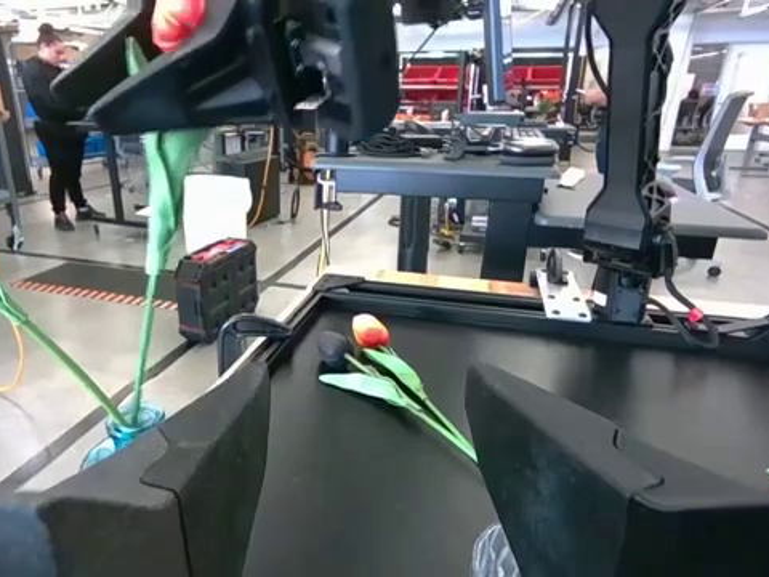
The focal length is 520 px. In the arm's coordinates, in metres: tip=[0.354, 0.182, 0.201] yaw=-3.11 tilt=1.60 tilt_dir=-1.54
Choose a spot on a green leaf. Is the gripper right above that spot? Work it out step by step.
Green leaf: pixel (377, 387)
Going straight down, the gripper lands: below the picture
Error right in the picture ≈ 0.033 m
Error up in the picture ≈ 0.325 m
Picture right, in the arm's axes = (cos(yaw), sin(yaw)) = (cos(-3.11), sin(-3.11)) = (-1.000, -0.032)
Picture up, in the arm's axes = (-sin(yaw), cos(yaw)) = (0.032, -1.000)
Move = error right * picture right + error up * picture up = 0.033 * (-1.000, -0.032) + 0.325 * (0.032, -1.000) = (-0.023, -0.326) m
Goal = tip + move = (0.354, 0.182) + (-0.023, -0.326) = (0.331, -0.144) m
Length of the move = sqrt((-0.023)^2 + (-0.326)^2) = 0.327 m
Lined up (within 0.02 m)? 0.327 >= 0.02, so no
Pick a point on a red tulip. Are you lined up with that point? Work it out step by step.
Red tulip: pixel (370, 330)
Going straight down, the gripper lands: below the picture
Error right in the picture ≈ 0.035 m
Error up in the picture ≈ 0.414 m
Picture right, in the arm's axes = (cos(yaw), sin(yaw)) = (cos(-3.11), sin(-3.11)) = (-1.000, -0.032)
Picture up, in the arm's axes = (-sin(yaw), cos(yaw)) = (0.032, -1.000)
Move = error right * picture right + error up * picture up = 0.035 * (-1.000, -0.032) + 0.414 * (0.032, -1.000) = (-0.022, -0.415) m
Goal = tip + move = (0.354, 0.182) + (-0.022, -0.415) = (0.332, -0.233) m
Length of the move = sqrt((-0.022)^2 + (-0.415)^2) = 0.416 m
Lined up (within 0.02 m)? 0.416 >= 0.02, so no
